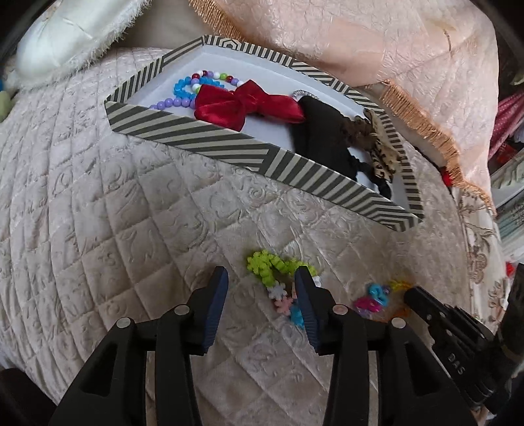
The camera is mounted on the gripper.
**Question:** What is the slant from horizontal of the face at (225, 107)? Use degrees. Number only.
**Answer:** 7

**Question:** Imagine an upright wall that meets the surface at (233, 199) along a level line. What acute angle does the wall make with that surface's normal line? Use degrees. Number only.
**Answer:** 0

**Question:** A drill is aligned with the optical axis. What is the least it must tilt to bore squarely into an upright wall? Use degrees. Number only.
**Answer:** 57

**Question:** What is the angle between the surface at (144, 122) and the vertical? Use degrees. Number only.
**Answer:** 4

